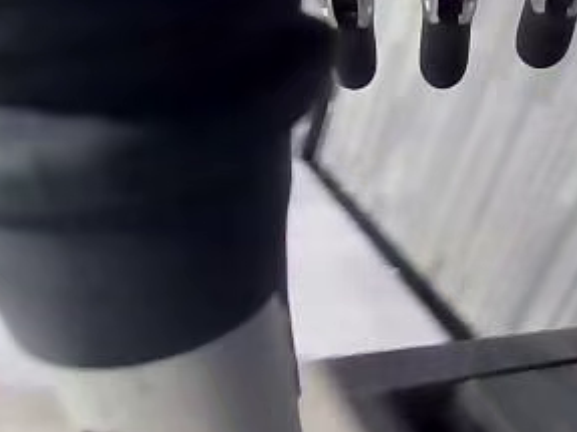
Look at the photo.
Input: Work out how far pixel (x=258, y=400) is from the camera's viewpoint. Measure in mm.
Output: That's 71 millimetres.
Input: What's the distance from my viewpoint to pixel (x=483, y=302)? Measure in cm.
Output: Depth: 102.1 centimetres.
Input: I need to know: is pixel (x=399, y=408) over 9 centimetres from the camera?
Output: yes
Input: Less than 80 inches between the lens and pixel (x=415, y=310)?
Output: yes
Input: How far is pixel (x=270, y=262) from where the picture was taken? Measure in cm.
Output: About 6.6 centimetres.
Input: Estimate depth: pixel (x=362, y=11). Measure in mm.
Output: Looks like 146 millimetres.
